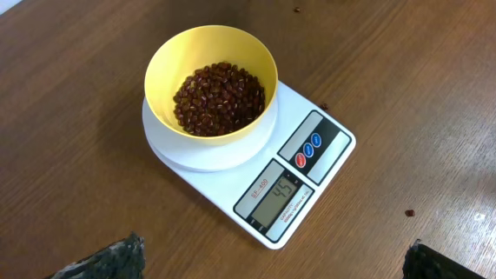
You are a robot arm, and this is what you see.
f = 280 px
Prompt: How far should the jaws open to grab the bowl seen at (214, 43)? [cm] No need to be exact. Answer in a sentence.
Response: The estimated width of the bowl seen at (214, 43) is 12 centimeters.

